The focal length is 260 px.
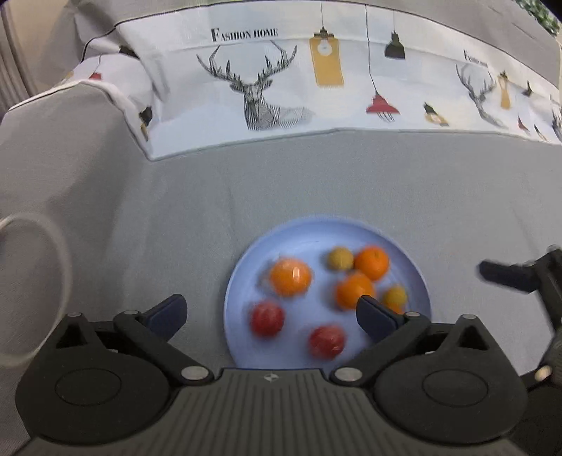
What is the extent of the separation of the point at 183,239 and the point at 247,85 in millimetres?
325

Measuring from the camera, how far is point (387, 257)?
9.99 inches

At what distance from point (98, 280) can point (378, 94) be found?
0.58 m

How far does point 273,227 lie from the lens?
12.03 inches

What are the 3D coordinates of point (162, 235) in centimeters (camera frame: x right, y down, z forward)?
(-13.7, 0.3, 30.0)

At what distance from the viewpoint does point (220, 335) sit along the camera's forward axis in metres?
0.23

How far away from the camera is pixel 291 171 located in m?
0.36

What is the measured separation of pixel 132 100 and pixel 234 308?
1.129ft

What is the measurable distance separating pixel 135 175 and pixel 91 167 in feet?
0.38

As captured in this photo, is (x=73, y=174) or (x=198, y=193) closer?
(x=73, y=174)

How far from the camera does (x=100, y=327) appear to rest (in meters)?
0.08

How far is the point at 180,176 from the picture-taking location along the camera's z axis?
0.36 meters

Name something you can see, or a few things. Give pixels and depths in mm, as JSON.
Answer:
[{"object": "blue plate", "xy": [245, 350], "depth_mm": 209}]

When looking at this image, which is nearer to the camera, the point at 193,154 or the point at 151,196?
the point at 151,196

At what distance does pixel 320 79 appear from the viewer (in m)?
0.45

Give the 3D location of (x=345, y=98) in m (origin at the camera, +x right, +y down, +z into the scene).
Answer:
(0.143, -0.269, 0.458)

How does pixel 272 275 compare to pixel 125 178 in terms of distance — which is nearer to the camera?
pixel 272 275

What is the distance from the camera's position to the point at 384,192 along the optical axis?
1.113 ft
